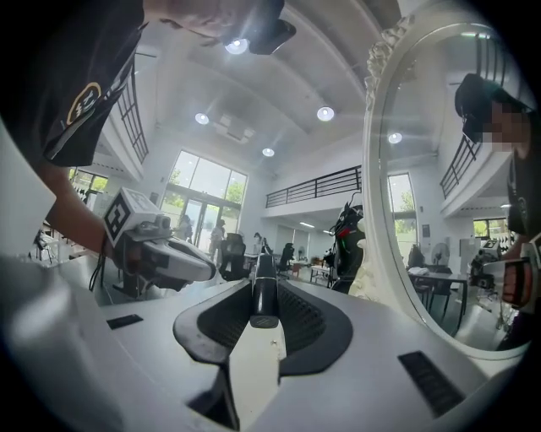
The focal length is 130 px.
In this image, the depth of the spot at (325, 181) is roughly 4.2 m.
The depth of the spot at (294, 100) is 3.2 m.
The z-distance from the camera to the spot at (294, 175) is 5.4 m.
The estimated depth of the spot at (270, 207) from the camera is 6.1 m.
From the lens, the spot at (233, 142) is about 4.8 m away.
